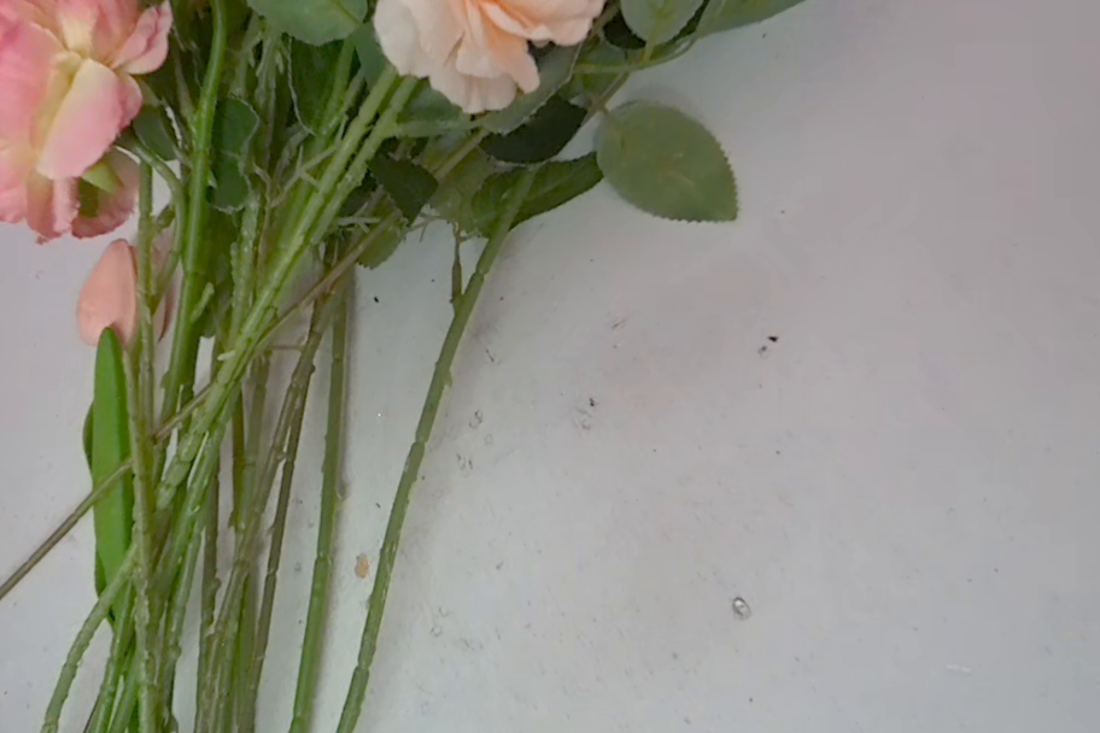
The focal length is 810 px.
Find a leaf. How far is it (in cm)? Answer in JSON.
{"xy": [665, 164], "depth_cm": 27.4}
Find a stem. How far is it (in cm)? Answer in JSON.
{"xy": [439, 380], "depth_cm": 27.3}
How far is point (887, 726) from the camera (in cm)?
21.5
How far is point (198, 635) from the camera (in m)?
0.307
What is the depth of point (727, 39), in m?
0.280
